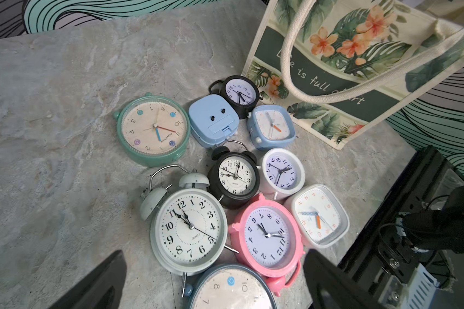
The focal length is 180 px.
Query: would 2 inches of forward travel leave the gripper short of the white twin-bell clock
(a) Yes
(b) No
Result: a
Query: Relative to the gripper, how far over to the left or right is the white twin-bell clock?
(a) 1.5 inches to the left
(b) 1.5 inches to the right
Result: a
